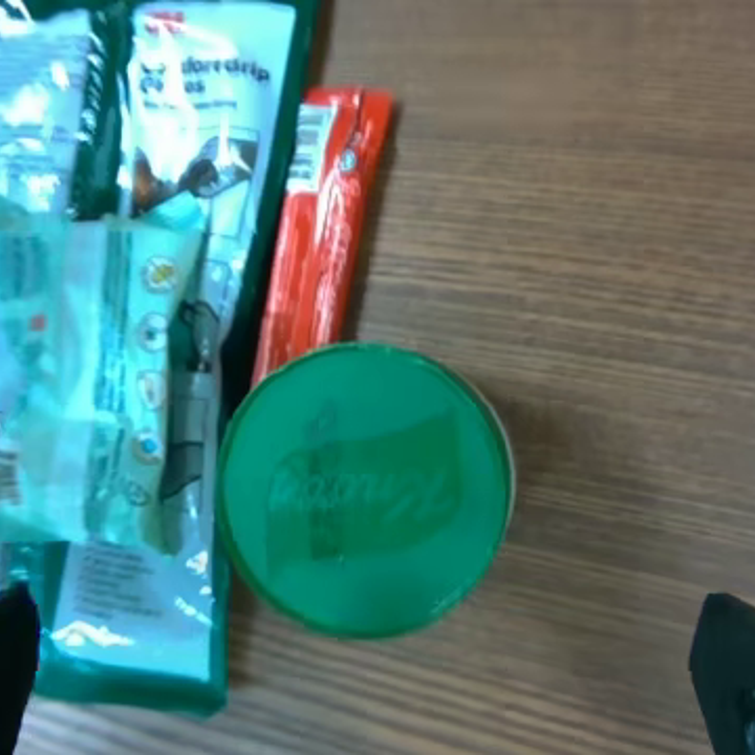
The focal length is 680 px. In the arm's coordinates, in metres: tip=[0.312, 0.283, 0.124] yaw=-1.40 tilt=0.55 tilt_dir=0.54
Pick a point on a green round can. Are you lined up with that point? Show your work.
Green round can: at (363, 460)
Going straight down, the gripper lands at: (416, 558)
Offset right in the picture ≈ -0.012 m
Offset up in the picture ≈ 0.020 m
Picture right, in the arm's axes = (cos(yaw), sin(yaw)) = (cos(-1.40), sin(-1.40)) = (0.170, -0.985)
Picture up, in the arm's axes = (-sin(yaw), cos(yaw)) = (0.985, 0.170)
Move = offset right × picture right + offset up × picture up = -0.012 × (0.170, -0.985) + 0.020 × (0.985, 0.170) = (0.018, 0.015) m
Goal = tip + move = (0.312, 0.283) + (0.018, 0.015) = (0.330, 0.298) m
Length of the move = √(0.018² + 0.015²) = 0.023 m
Lined up (within 0.02 m)? 0.023 ≥ 0.02, so no
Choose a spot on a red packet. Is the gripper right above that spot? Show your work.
Red packet: at (344, 114)
Going straight down, the gripper lands at: (416, 558)
Offset right in the picture ≈ -0.036 m
Offset up in the picture ≈ 0.136 m
Picture right, in the arm's axes = (cos(yaw), sin(yaw)) = (cos(-1.40), sin(-1.40)) = (0.170, -0.985)
Picture up, in the arm's axes = (-sin(yaw), cos(yaw)) = (0.985, 0.170)
Move = offset right × picture right + offset up × picture up = -0.036 × (0.170, -0.985) + 0.136 × (0.985, 0.170) = (0.128, 0.059) m
Goal = tip + move = (0.312, 0.283) + (0.128, 0.059) = (0.440, 0.342) m
Length of the move = √(0.128² + 0.059²) = 0.141 m
Lined up (within 0.02 m)? 0.141 ≥ 0.02, so no
